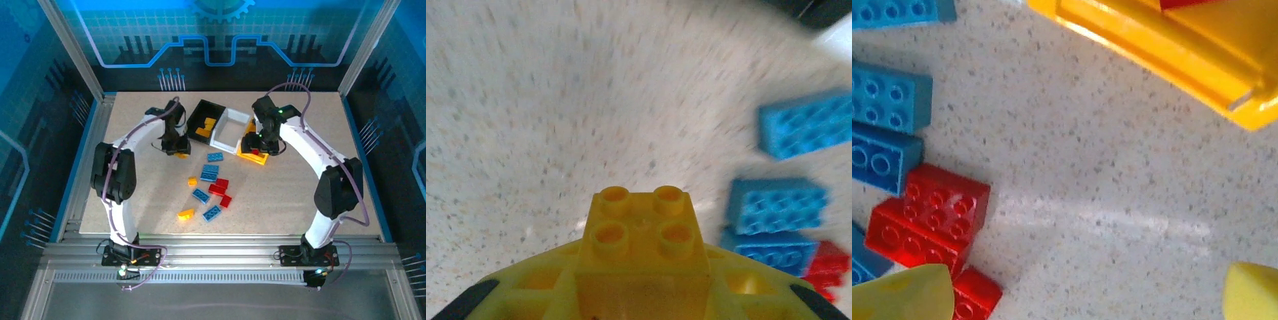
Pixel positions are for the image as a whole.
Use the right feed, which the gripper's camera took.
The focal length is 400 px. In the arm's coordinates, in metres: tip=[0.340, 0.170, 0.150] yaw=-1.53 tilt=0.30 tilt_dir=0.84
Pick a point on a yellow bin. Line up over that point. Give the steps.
Yellow bin: at (1161, 38)
Spot straight below the gripper: (1139, 136)
Gap right in the picture ~ 0.011 m
Gap up in the picture ~ 0.054 m
Picture right, in the arm's axes = (cos(yaw), sin(yaw)) = (cos(-1.53), sin(-1.53)) = (0.041, -0.999)
Picture up, in the arm's axes = (-sin(yaw), cos(yaw)) = (0.999, 0.041)
Move = gap right * picture right + gap up * picture up = 0.011 * (0.041, -0.999) + 0.054 * (0.999, 0.041) = (0.054, -0.009) m
Target = tip + move = (0.340, 0.170) + (0.054, -0.009) = (0.394, 0.161) m
Length of the move = sqrt(0.054**2 + (-0.009)**2) = 0.055 m
Lined up to begin with (within 0.02 m)? 0.055 >= 0.02, so no
